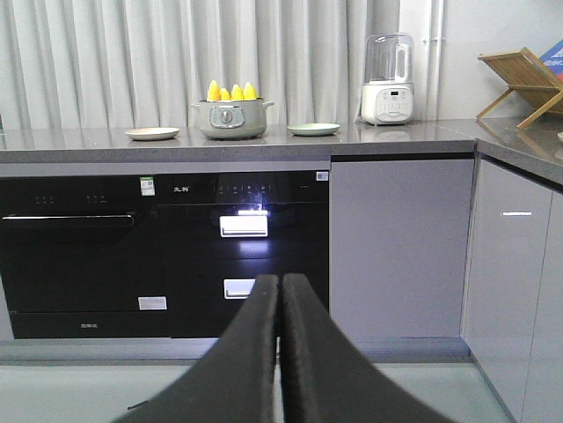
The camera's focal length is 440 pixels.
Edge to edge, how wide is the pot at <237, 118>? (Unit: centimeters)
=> 12.5
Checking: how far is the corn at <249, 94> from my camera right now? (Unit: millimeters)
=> 1633
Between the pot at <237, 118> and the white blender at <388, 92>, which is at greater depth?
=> white blender
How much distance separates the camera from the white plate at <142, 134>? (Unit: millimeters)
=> 1571
